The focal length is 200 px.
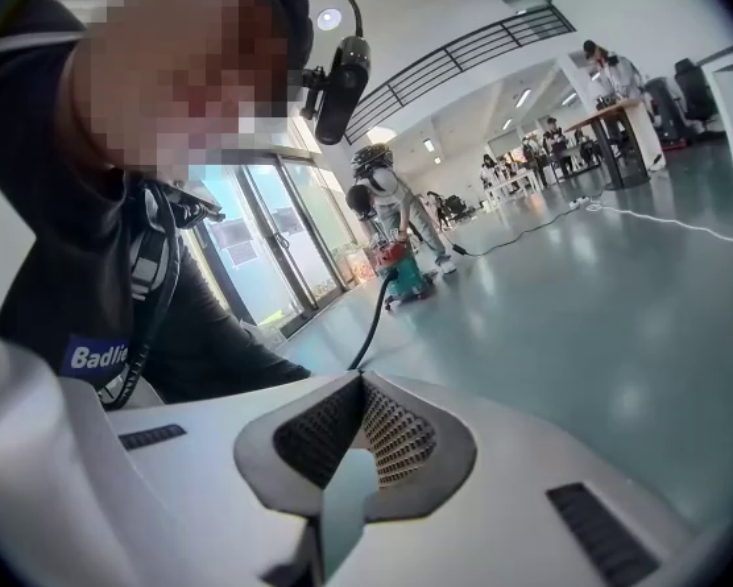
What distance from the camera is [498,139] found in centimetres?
607.6

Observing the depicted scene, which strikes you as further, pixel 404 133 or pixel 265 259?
pixel 404 133

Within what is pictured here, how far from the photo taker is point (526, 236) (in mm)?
1440

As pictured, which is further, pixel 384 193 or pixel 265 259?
pixel 265 259

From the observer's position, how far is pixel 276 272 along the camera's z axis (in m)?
2.306

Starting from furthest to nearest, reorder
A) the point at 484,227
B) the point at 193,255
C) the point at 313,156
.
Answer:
the point at 313,156 > the point at 484,227 > the point at 193,255

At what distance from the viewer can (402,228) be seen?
1670mm

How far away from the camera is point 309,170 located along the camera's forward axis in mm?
3304

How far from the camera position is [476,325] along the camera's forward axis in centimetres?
86.1

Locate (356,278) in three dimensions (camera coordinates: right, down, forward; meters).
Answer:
(-0.167, -0.243, 3.333)

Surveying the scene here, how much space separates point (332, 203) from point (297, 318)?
7.782 feet

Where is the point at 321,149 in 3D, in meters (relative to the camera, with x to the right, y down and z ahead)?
(-0.889, -2.793, 3.278)

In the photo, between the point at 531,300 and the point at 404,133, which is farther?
the point at 404,133

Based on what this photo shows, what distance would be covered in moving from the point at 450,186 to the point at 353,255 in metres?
6.853

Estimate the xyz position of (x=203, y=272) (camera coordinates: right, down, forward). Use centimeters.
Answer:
(-160.1, -18.2, 162.9)

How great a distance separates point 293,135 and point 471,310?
4.490 metres

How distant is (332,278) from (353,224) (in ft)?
4.187

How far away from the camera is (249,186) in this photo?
2.184m

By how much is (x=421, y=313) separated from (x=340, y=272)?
2.156m

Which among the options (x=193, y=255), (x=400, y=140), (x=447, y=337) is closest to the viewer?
(x=447, y=337)

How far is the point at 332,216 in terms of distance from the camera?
3.515m

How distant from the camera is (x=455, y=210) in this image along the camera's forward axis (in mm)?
7054

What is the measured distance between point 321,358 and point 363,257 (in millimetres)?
2050
